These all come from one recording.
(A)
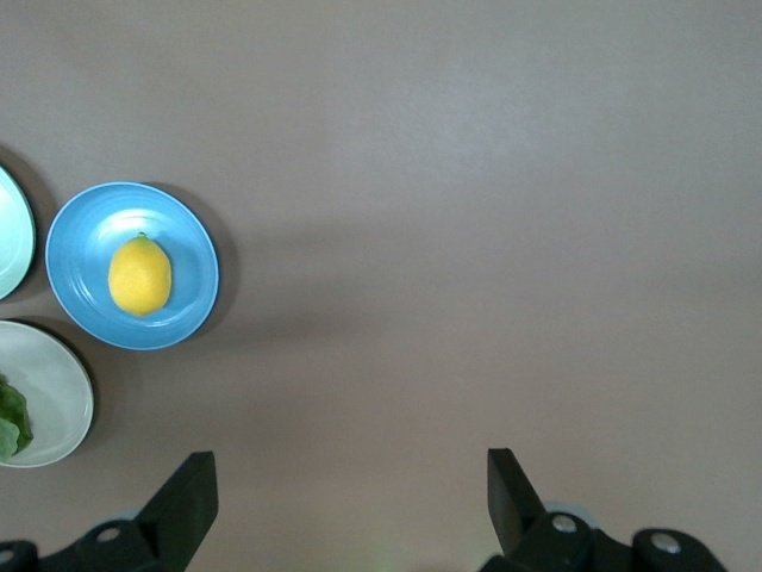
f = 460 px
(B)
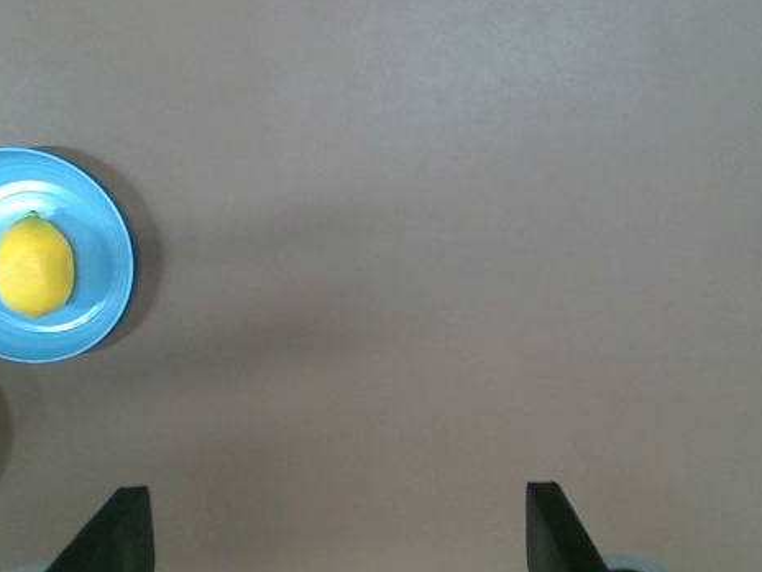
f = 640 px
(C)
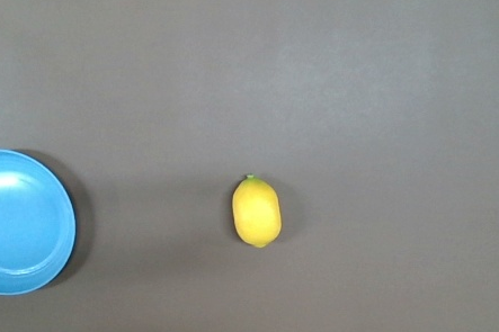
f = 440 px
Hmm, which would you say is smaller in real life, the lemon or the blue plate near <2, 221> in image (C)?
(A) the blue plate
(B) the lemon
(B)
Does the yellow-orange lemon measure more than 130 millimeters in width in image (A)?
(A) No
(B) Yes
(A)
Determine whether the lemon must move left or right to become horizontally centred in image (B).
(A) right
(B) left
(A)
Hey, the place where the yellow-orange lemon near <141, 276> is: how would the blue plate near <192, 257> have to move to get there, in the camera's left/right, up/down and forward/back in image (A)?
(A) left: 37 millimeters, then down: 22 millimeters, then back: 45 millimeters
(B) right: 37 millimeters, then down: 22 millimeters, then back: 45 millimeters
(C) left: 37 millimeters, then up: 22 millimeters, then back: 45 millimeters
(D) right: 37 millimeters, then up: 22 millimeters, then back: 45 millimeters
(A)
